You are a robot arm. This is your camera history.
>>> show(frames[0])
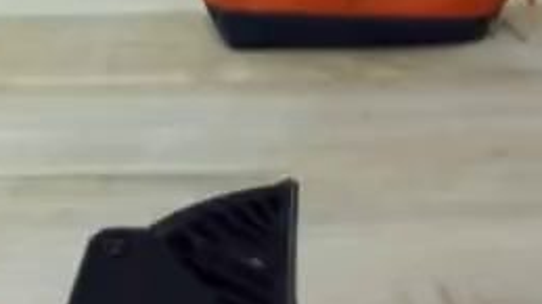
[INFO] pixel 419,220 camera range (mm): 459
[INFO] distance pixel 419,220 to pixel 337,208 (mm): 50
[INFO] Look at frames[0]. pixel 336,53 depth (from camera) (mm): 578
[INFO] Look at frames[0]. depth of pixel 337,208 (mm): 469
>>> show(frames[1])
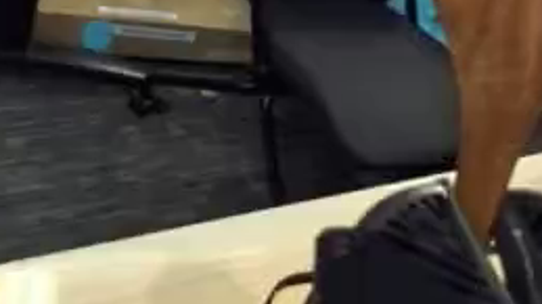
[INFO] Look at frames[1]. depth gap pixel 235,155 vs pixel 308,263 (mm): 1292
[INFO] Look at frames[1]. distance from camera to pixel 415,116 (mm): 1401
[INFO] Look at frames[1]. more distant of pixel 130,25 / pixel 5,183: pixel 130,25
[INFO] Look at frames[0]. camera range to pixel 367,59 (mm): 572
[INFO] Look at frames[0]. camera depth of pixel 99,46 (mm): 597
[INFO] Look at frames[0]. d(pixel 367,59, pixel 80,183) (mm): 228
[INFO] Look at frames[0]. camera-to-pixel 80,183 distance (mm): 494
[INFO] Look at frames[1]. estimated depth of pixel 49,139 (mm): 1656
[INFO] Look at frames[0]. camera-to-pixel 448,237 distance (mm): 449
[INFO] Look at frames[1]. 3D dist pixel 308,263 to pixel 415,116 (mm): 913
